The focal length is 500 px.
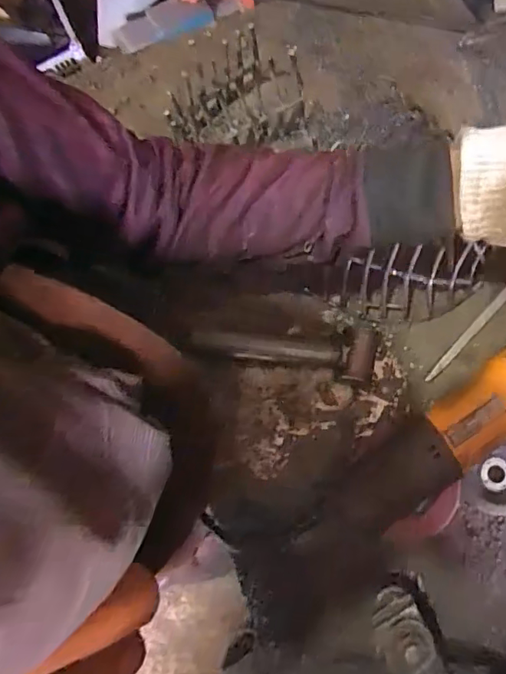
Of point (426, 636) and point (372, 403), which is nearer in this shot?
point (426, 636)

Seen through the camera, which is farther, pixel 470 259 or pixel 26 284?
pixel 470 259

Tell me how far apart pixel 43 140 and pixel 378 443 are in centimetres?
34.5

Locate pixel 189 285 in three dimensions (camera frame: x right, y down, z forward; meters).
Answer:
(-0.055, -0.060, 0.528)

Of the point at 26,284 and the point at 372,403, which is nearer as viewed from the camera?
the point at 26,284

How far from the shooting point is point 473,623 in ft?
1.417

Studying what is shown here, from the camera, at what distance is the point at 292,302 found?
52.8 cm

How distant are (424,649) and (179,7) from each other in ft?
4.216

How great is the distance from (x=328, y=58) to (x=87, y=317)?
0.476m

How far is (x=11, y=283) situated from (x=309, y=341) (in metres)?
0.300

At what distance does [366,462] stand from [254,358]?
14.5 cm

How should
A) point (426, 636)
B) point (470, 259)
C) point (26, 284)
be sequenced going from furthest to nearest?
1. point (470, 259)
2. point (426, 636)
3. point (26, 284)

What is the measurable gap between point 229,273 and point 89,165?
0.782 feet

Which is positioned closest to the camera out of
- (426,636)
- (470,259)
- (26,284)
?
(26,284)

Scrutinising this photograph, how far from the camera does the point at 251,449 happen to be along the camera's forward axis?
501 mm

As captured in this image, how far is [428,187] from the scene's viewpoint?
314 mm

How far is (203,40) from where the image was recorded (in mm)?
586

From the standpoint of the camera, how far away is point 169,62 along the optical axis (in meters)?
0.596

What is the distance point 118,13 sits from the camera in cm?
117.8

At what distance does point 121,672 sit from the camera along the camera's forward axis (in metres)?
0.299

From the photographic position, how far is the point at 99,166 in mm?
309

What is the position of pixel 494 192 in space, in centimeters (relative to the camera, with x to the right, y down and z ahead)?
(16.2, -9.9, 30.0)

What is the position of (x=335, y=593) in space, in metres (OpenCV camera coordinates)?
(0.078, 0.209, 0.457)
